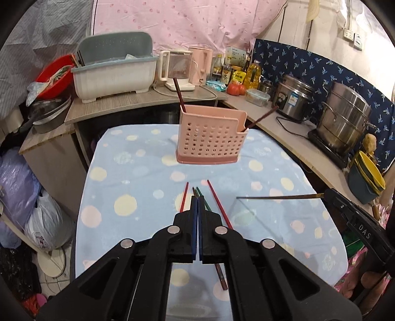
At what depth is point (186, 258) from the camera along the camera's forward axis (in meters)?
0.063

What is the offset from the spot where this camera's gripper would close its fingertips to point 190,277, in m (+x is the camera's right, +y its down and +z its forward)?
(-0.013, 0.163, 0.071)

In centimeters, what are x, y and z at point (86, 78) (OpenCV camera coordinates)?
(-44.9, -32.9, 42.2)

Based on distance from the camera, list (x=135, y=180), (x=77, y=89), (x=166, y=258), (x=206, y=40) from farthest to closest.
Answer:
(x=206, y=40) → (x=77, y=89) → (x=135, y=180) → (x=166, y=258)

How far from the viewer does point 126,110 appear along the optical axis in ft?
1.915

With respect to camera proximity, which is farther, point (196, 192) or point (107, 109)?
point (107, 109)

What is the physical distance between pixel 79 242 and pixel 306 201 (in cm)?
58.3

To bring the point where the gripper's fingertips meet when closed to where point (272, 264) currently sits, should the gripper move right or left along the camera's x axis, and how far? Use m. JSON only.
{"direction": "right", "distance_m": 0.031}

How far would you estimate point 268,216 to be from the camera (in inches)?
12.50

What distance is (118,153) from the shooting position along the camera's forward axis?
401 millimetres

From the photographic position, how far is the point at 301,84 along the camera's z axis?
0.644 metres

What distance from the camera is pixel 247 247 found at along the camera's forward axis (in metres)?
0.061

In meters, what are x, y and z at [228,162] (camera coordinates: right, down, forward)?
(0.092, 0.007, 0.448)

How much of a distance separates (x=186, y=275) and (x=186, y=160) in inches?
11.30

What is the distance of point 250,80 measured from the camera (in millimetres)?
925

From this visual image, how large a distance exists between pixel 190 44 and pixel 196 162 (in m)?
0.883

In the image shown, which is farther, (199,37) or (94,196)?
(199,37)

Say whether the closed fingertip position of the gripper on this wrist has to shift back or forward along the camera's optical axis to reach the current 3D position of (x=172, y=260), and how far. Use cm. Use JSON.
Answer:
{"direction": "back", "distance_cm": 6.9}

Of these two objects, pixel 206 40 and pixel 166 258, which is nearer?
pixel 166 258

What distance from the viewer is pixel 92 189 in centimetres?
28.3

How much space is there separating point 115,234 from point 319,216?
1.748 ft

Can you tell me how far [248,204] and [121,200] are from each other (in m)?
0.291

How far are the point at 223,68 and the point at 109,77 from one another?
0.846 metres

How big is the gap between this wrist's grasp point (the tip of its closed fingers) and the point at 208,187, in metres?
0.236

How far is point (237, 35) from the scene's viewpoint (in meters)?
0.899

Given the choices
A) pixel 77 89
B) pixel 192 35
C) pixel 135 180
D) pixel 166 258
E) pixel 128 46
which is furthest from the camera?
pixel 192 35

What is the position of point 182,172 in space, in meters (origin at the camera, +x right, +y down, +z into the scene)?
(-0.040, 0.030, 0.388)
